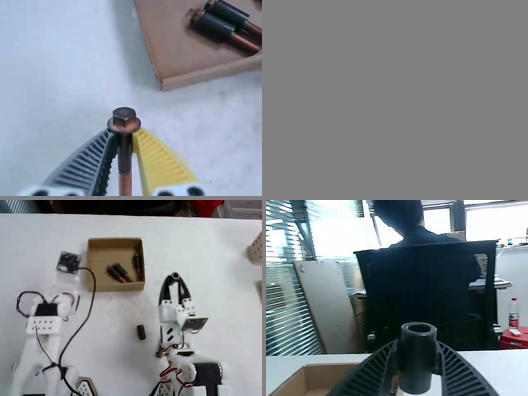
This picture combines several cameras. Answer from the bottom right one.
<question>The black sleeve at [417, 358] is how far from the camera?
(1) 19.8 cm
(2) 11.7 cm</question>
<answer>2</answer>
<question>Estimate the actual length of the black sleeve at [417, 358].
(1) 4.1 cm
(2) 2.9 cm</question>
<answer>1</answer>
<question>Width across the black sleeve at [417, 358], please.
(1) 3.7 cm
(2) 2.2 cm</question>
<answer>2</answer>
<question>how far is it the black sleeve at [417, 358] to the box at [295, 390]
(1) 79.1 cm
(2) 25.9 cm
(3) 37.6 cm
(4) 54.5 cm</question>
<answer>2</answer>
